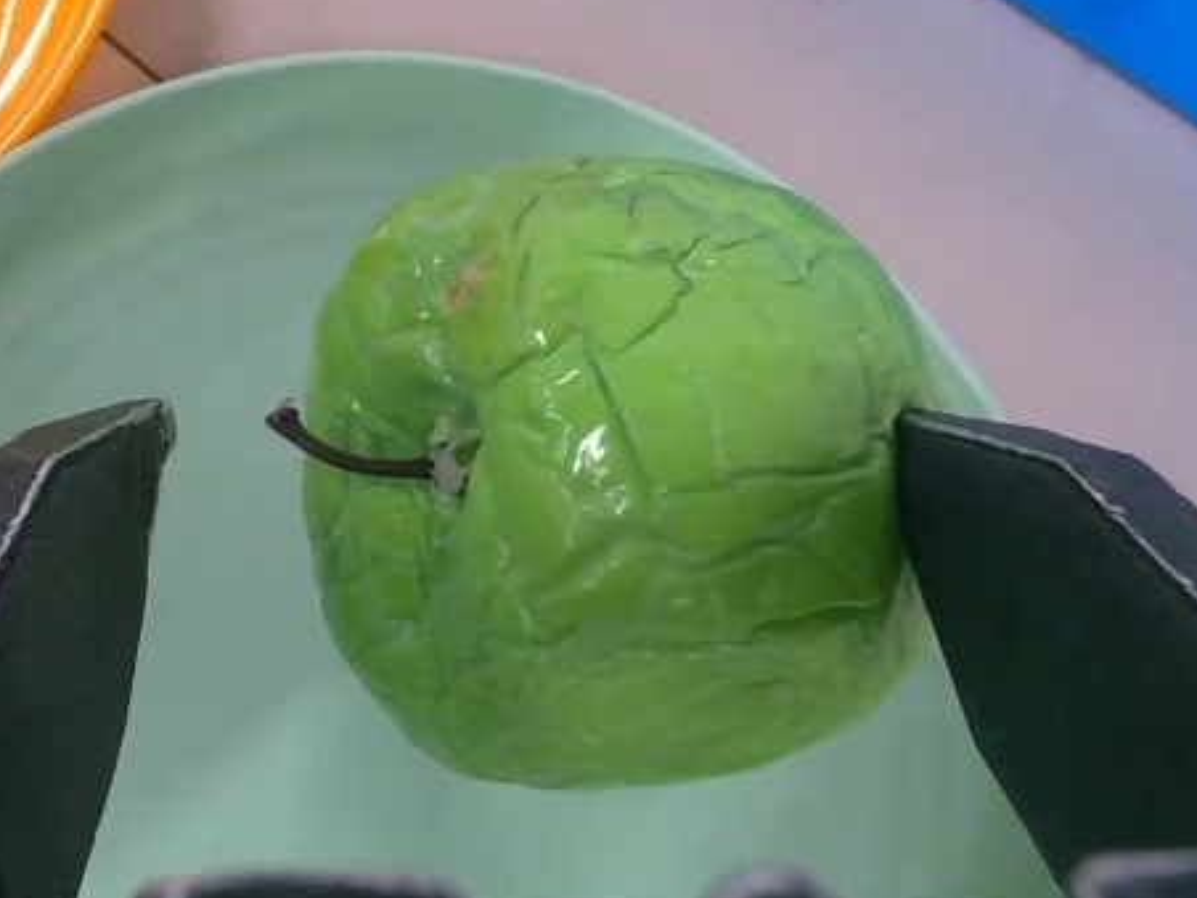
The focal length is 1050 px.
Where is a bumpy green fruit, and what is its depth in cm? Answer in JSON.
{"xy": [671, 361], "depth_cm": 8.7}
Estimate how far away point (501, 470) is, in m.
0.087
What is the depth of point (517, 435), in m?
0.087
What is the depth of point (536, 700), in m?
0.088
